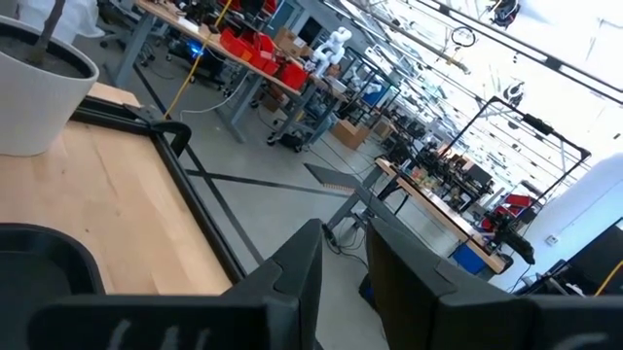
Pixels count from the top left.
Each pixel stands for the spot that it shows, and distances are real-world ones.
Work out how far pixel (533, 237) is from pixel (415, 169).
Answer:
2.01 metres
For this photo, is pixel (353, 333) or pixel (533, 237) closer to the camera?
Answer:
pixel (353, 333)
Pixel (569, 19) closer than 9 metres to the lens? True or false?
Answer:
true
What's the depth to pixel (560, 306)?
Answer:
0.03 metres
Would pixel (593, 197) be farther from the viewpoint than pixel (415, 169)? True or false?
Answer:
true
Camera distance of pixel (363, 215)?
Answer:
2.82 metres
